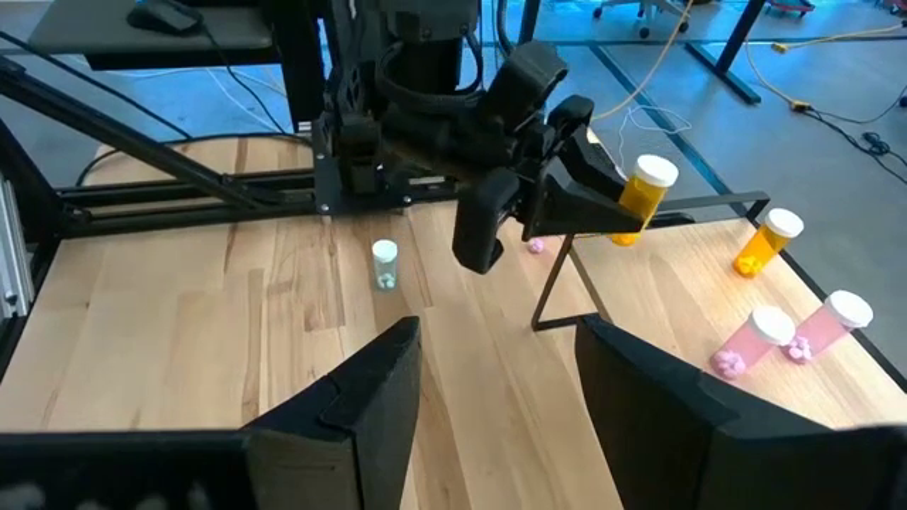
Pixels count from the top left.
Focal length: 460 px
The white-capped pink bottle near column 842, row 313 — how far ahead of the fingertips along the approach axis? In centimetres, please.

17.8 cm.

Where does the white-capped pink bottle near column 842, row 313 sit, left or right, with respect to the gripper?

Right.

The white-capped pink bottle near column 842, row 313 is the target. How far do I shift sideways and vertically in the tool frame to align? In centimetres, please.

24.7 cm right, 9.0 cm down.

